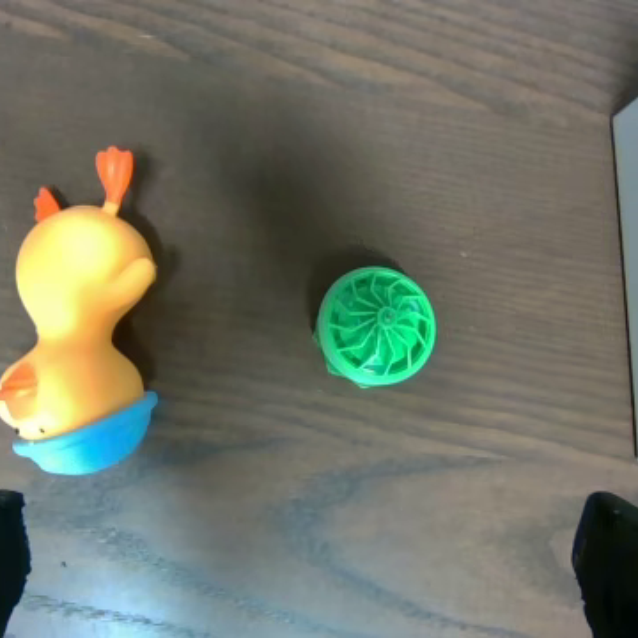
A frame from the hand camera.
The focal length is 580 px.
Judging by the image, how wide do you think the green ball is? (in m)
0.05
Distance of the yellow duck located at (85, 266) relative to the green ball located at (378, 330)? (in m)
0.12
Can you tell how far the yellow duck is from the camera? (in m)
0.22
